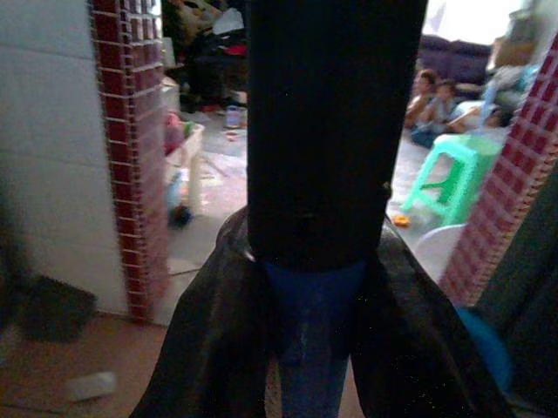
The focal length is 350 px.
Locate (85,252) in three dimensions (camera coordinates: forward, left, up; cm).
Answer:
(92.8, 51.5, -13.1)

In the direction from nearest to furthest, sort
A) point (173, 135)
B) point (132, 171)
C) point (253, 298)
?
point (253, 298) → point (132, 171) → point (173, 135)

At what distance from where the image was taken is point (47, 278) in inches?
38.71

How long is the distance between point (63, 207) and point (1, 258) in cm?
18.6

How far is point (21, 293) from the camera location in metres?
0.932

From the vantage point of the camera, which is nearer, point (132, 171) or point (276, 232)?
point (276, 232)

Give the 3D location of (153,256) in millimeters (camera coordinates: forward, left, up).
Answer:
(951, 344, -143)

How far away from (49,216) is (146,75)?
44.3 centimetres

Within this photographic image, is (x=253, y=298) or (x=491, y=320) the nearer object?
(x=253, y=298)

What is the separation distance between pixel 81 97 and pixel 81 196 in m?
0.241

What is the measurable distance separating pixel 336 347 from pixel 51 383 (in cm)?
103.5

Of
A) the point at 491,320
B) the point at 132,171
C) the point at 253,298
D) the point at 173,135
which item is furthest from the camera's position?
the point at 173,135

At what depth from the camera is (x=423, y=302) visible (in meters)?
0.060

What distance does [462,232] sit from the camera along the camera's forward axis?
100.9 centimetres

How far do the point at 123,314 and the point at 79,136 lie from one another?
0.527 meters

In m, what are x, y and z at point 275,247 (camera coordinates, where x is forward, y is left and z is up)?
(0.063, 0.001, -0.008)

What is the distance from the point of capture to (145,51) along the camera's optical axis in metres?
0.740

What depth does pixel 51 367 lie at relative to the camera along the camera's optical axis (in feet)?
2.877

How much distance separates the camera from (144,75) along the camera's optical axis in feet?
2.458

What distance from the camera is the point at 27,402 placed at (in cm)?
81.6

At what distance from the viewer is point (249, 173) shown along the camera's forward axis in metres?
0.062

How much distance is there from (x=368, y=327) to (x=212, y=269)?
3.1cm

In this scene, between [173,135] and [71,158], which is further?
[173,135]
